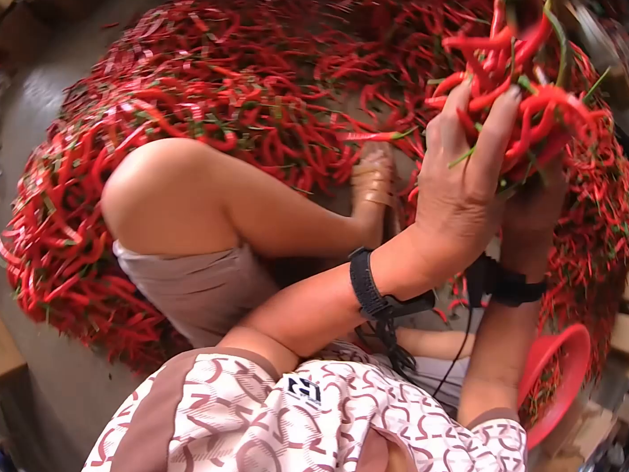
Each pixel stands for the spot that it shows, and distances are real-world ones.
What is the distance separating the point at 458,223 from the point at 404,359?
35.3 cm

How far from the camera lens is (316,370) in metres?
0.23

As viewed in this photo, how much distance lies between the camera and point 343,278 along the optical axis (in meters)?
0.25

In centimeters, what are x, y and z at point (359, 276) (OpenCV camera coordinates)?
(4.0, 3.5, 24.0)

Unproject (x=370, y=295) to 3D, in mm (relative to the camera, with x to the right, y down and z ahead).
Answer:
(49, 51, 230)

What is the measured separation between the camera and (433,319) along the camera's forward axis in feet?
1.97

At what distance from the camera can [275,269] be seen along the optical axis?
425mm

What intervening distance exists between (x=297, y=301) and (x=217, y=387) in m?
0.13

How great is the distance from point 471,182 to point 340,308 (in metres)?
0.16

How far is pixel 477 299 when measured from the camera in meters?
0.29

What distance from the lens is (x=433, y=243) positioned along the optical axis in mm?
207

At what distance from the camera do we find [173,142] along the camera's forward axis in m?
0.23

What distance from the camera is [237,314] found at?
12.22 inches

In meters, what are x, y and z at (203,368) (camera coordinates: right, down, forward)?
(-0.075, 0.092, 0.161)

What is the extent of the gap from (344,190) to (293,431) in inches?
18.69

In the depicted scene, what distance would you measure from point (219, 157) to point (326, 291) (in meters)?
0.17

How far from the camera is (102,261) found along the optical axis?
0.30 m
